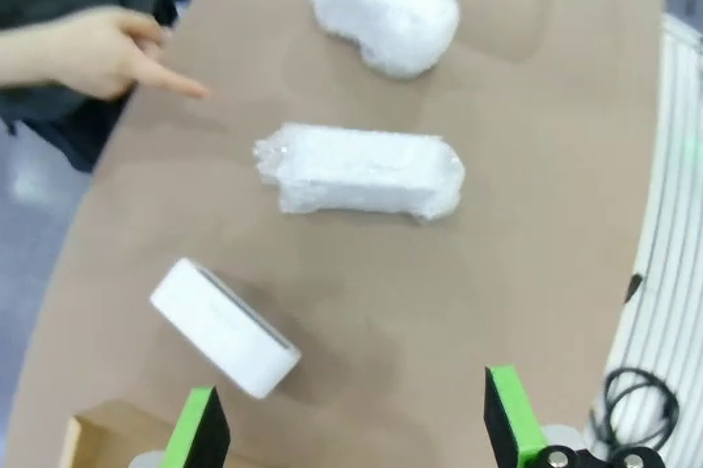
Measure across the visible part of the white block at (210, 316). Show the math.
True size ≈ 13.3 cm
Edge pixels: (166, 276), (281, 379)
Size in the image = sqrt((281 - 166)^2 + (379 - 276)^2) = 154 px
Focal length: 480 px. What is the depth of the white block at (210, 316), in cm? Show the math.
Depth = focal length * true size / size in the image = 480 * 13.3 / 154 = 41.5 cm
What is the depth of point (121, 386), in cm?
44.5
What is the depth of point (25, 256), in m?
1.41
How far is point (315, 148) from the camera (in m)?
0.40
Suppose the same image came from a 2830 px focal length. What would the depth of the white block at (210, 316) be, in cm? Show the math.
Depth = focal length * true size / size in the image = 2830 * 13.3 / 154 = 244.4 cm
